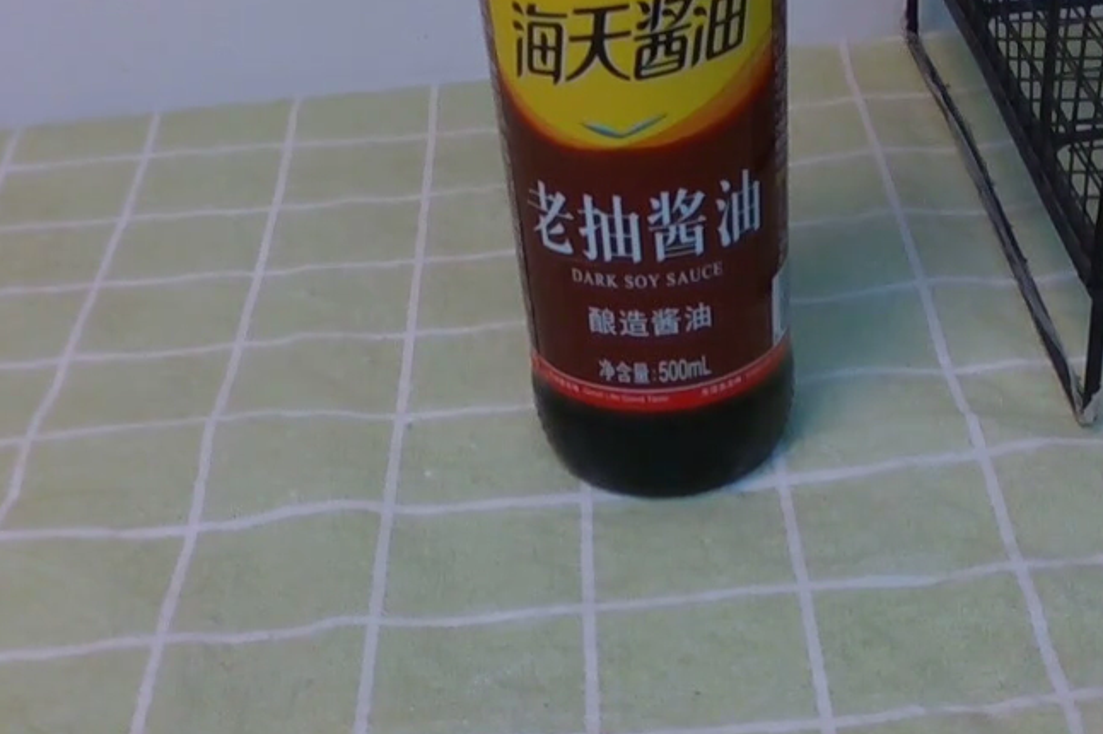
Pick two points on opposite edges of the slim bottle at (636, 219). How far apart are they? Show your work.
Real span ≈ 6.1 cm
Edge pixels: (513, 222), (788, 217)
Apparent span = √((788 − 513)² + (222 − 217)²) = 275 px
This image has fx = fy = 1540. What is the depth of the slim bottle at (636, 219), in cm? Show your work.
Distance = focal length × real span / apparent span = 1540 × 6.1 / 275 = 34.2 cm
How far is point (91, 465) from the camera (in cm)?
39.4
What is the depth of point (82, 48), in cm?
53.3
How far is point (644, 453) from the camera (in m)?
0.36
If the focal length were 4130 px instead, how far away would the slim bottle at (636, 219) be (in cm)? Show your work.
Distance = focal length × real span / apparent span = 4130 × 6.1 / 275 = 91.6 cm
